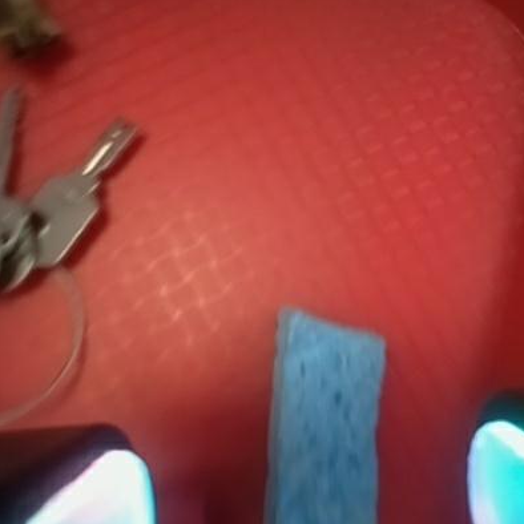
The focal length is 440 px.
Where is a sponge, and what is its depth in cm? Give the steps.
Pixel: (330, 366)
Endpoints: (269, 453), (377, 458)
Apparent span = √((377 - 269)² + (458 - 453)²) = 108 px
True span ≈ 2.8 cm
Distance = focal length × true span / apparent span = 440 × 2.8 / 108 = 11.4 cm
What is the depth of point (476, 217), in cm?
14.2
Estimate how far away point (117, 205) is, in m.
0.13
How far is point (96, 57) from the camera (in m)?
0.13
